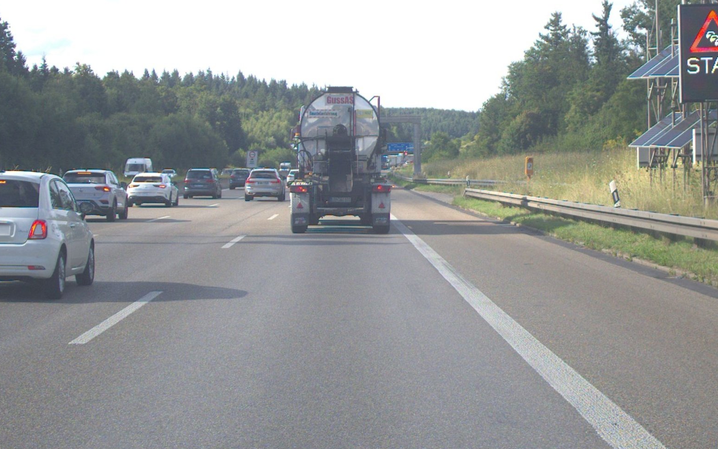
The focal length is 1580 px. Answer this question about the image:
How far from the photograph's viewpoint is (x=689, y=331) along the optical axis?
15.0 m

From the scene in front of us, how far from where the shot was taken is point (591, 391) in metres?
11.1

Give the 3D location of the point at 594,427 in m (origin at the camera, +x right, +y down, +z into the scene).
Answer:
(1.41, 1.20, 9.45)

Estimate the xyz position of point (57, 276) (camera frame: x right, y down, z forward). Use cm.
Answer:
(-333, 58, 1750)

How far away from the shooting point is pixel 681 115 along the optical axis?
40.0 metres

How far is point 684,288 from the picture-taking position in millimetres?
20635

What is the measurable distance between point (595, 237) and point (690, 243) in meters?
5.58

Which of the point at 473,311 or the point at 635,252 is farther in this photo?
the point at 635,252

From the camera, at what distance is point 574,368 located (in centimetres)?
1231

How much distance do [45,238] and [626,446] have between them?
10063mm

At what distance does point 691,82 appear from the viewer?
36.5 m

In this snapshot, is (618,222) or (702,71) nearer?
(702,71)

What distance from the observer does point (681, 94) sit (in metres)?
39.8

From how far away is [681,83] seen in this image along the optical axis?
3937 centimetres

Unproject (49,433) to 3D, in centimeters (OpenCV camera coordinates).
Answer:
(-178, 119, 910)

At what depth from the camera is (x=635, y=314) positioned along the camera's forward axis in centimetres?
1703

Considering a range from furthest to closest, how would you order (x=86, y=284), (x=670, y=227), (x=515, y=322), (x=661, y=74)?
(x=661, y=74)
(x=670, y=227)
(x=86, y=284)
(x=515, y=322)

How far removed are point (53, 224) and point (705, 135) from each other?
21.3 metres

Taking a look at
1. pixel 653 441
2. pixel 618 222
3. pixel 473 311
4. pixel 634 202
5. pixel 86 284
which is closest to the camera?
pixel 653 441

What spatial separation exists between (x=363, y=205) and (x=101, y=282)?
1999cm

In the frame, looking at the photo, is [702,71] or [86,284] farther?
[702,71]

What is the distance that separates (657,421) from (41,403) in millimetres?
3967

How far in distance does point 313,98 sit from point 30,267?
21413 millimetres
